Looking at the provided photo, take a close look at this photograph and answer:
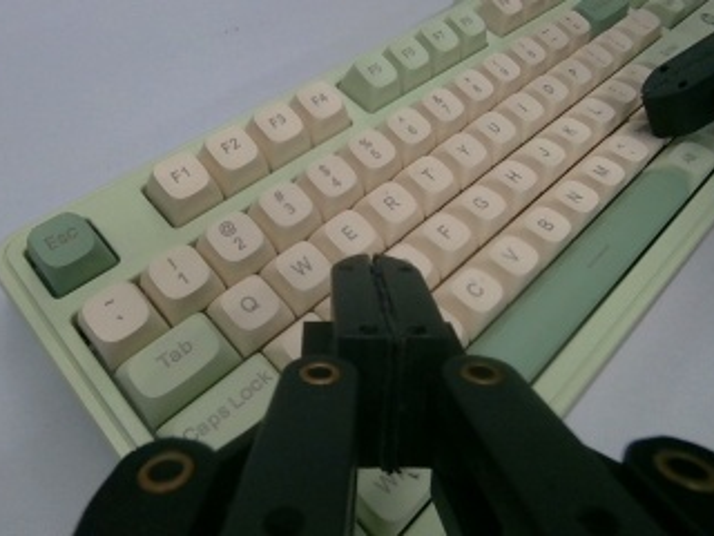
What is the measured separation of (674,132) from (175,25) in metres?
0.237

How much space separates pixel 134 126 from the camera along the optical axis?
8.10 inches

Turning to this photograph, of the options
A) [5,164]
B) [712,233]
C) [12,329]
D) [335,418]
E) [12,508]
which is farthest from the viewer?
[712,233]

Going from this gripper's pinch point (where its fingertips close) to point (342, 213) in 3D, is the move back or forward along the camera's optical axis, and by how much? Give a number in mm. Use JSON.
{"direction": "forward", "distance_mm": 38}

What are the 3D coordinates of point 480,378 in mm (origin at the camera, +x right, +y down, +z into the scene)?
(18, 16, 73)

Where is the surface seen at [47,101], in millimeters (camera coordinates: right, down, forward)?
(-140, -76, 208)

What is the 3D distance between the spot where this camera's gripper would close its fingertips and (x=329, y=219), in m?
0.047

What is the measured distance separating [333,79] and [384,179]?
0.054 m

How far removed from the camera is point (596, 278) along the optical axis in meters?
0.154

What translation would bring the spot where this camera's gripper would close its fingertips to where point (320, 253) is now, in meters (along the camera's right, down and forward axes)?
(-0.012, -0.012, 0.028)

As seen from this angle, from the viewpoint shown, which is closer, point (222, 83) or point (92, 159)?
point (92, 159)

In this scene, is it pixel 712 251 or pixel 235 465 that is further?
pixel 712 251

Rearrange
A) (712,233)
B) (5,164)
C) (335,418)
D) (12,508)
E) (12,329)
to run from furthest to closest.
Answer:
1. (712,233)
2. (5,164)
3. (12,329)
4. (12,508)
5. (335,418)

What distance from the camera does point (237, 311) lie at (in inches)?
5.03

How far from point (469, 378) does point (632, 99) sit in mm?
186

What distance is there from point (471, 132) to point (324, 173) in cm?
6.2

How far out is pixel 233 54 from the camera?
0.242 meters

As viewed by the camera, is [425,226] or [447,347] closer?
[447,347]

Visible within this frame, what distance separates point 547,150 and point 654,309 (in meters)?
0.070

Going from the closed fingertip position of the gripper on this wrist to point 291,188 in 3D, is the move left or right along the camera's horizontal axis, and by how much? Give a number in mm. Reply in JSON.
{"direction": "left", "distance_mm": 21}

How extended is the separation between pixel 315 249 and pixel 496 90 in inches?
4.27

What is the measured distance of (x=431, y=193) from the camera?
6.39 inches

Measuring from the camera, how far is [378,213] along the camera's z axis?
0.503ft

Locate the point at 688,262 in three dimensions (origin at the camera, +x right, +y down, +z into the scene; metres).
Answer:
(0.129, -0.002, 0.199)

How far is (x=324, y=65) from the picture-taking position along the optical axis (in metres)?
0.245

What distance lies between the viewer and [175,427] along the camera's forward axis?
0.365 ft

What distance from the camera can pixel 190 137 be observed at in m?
0.206
